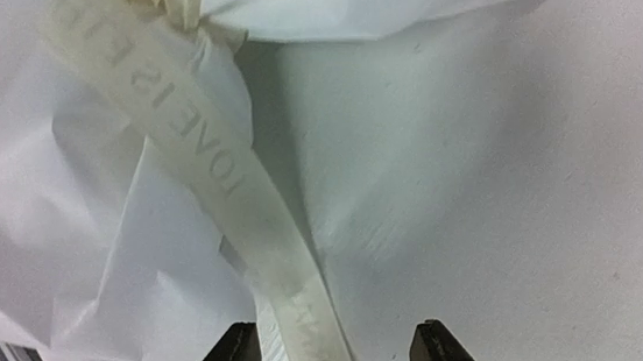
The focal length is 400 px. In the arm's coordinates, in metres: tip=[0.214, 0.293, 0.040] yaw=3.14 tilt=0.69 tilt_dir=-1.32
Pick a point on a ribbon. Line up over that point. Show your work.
Ribbon: at (203, 163)
Going straight down, the gripper lands at: (366, 303)
Error right in the picture ~ -0.041 m
Error up in the picture ~ 0.048 m
Picture right, in the arm's axes = (cos(yaw), sin(yaw)) = (cos(3.14), sin(3.14)) = (-1.000, 0.002)
Picture up, in the arm's axes = (-sin(yaw), cos(yaw)) = (-0.002, -1.000)
Move = error right * picture right + error up * picture up = -0.041 * (-1.000, 0.002) + 0.048 * (-0.002, -1.000) = (0.041, -0.048) m
Goal = tip + move = (0.214, 0.293) + (0.041, -0.048) = (0.255, 0.245) m
Length of the move = sqrt(0.041**2 + (-0.048)**2) = 0.063 m
Lined up to begin with (within 0.02 m)? 0.063 >= 0.02, so no
